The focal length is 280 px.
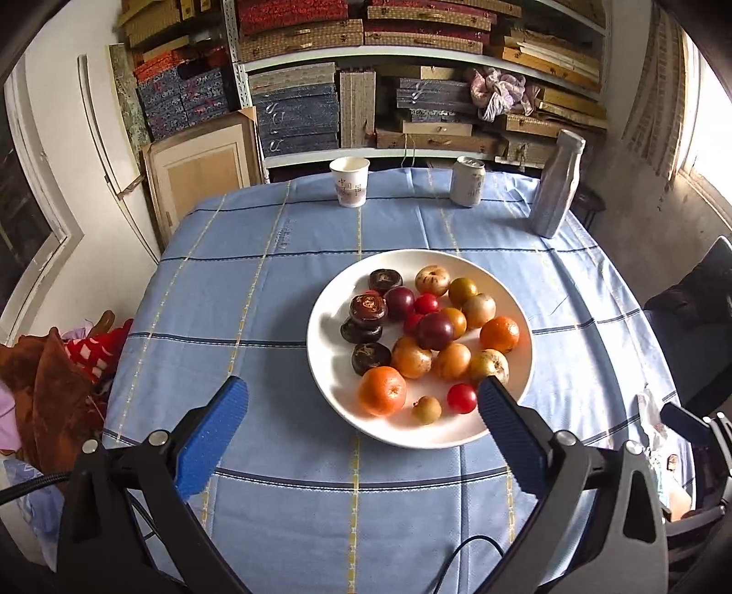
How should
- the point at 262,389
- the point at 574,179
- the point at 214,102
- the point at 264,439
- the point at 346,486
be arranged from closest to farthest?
the point at 346,486 → the point at 264,439 → the point at 262,389 → the point at 574,179 → the point at 214,102

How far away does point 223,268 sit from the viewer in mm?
424

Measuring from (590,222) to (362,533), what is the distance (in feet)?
6.148

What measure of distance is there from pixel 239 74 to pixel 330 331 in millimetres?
1282

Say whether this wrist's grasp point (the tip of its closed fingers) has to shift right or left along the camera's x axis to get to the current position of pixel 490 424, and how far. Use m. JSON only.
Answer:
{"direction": "right", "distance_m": 0.050}

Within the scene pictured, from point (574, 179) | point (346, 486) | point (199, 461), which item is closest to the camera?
point (199, 461)

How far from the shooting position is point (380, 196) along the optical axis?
539 mm

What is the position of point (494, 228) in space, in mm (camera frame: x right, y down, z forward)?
(244, -135, 467)

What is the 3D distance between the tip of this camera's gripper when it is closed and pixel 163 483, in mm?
99

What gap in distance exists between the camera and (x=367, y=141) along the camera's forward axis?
1215 mm

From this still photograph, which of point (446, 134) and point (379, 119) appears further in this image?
point (379, 119)

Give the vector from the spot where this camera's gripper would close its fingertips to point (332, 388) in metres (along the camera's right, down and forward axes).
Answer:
(-0.028, 0.051, 0.136)

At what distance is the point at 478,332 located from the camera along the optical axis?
31.9 centimetres

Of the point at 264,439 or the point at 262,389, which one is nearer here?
the point at 264,439

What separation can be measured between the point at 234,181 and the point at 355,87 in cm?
70.8

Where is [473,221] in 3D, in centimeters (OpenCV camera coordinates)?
(20.6, -14.9, 47.9)

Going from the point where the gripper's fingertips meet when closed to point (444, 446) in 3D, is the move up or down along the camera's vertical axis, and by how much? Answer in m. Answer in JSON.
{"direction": "down", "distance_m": 0.092}

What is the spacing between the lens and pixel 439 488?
221 mm

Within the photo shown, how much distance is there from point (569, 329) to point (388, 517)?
0.339 metres

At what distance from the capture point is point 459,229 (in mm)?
465

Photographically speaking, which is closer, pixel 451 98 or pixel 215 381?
pixel 215 381

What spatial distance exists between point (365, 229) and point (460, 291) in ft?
0.707

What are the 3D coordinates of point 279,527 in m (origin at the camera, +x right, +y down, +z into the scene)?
(-0.080, 0.219, 0.199)

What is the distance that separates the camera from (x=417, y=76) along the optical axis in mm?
954

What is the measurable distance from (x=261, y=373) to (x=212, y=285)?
18.4 centimetres

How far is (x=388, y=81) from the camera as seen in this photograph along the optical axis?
3.492 feet

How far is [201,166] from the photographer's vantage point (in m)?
1.068
